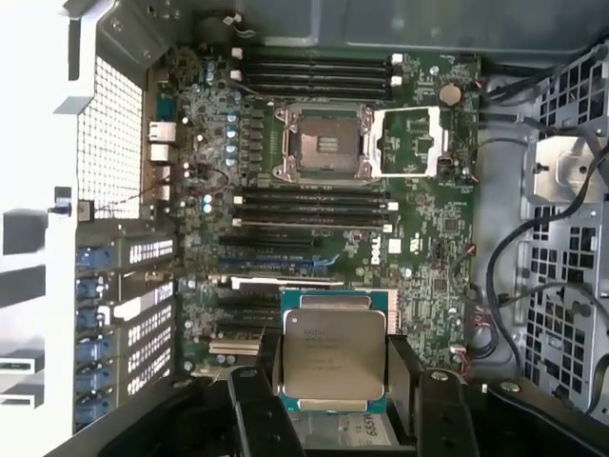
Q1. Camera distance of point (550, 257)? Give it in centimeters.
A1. 34.4

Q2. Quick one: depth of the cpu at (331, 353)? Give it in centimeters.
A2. 15.6

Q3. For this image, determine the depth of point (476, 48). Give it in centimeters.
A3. 35.1

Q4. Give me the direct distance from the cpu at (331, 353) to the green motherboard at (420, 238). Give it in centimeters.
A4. 23.7

